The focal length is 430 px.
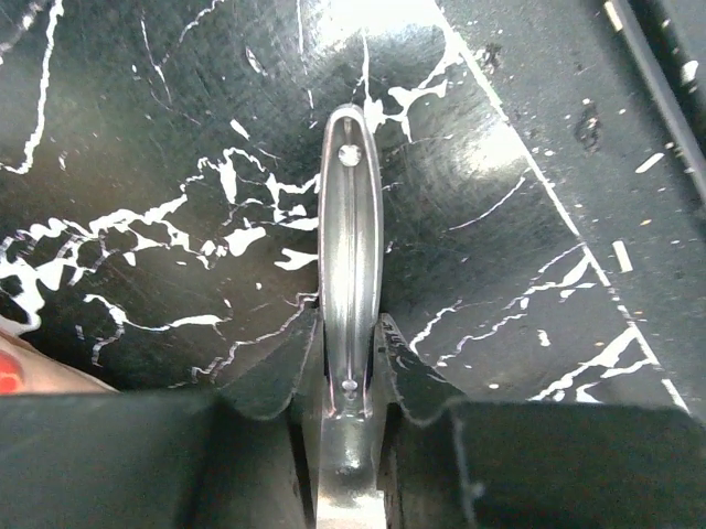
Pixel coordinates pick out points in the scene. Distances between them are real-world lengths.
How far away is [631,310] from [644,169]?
4.9 cm

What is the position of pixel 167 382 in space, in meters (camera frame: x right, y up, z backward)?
(-0.076, -0.046, -0.173)

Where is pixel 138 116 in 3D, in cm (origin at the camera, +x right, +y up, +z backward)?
(-6.6, 4.6, -13.0)

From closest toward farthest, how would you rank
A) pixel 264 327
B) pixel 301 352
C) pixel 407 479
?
pixel 407 479 → pixel 301 352 → pixel 264 327

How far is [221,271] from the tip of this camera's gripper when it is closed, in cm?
4.8

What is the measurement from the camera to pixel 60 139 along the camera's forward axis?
0.441 ft

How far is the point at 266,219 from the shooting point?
0.141 meters

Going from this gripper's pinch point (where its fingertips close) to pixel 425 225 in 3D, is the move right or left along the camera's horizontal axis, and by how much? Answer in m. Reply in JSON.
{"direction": "right", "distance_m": 0.025}

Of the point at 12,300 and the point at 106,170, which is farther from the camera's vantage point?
the point at 12,300

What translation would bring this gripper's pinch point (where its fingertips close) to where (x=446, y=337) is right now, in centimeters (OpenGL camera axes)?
(3.5, -0.6, -0.6)

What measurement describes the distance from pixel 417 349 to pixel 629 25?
4.58 inches

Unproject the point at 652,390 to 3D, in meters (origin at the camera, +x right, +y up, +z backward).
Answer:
(0.111, -0.045, -0.158)

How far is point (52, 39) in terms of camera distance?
0.123 meters

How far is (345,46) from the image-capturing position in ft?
0.389

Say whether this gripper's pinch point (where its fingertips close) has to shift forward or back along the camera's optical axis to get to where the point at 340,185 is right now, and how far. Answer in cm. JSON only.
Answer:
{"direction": "back", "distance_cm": 2.7}

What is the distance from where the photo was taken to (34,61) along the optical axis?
0.412ft

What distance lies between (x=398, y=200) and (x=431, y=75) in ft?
0.121

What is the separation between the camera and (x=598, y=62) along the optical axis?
0.118 m

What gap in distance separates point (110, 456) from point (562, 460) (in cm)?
3.3

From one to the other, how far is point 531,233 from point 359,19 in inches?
3.21

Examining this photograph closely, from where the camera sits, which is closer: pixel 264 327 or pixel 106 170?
pixel 106 170

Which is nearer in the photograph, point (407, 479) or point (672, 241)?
point (407, 479)

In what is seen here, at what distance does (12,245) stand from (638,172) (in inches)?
8.27

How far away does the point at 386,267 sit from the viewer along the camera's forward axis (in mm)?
145

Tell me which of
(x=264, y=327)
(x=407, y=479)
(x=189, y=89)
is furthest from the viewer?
(x=264, y=327)

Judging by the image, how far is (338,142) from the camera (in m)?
0.120

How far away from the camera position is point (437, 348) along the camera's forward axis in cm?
15.7
